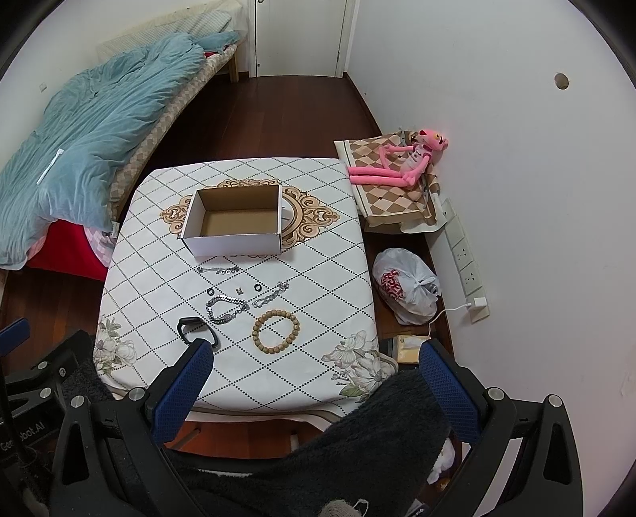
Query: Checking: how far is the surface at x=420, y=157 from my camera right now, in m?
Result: Approx. 0.805 m.
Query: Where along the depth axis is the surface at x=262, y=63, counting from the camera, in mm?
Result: Approx. 1781 mm.
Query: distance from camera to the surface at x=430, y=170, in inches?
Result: Approx. 33.2 in.
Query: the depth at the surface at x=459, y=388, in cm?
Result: Approx. 6.8 cm.
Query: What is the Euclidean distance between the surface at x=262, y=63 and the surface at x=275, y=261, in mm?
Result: Approx. 2360 mm.
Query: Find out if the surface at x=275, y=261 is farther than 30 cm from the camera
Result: Yes.
